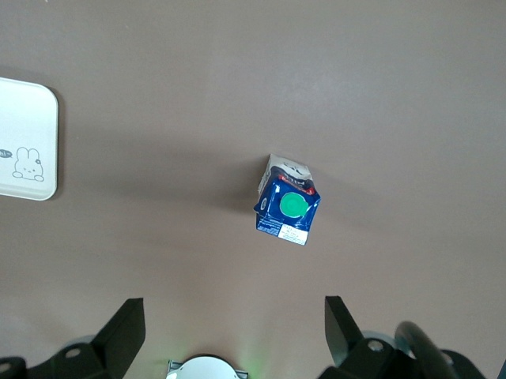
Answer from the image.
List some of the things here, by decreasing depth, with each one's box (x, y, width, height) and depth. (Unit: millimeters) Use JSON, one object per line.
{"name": "white plastic tray", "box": [0, 78, 58, 123], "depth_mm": 554}
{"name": "blue milk carton", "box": [254, 154, 66, 91], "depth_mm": 398}

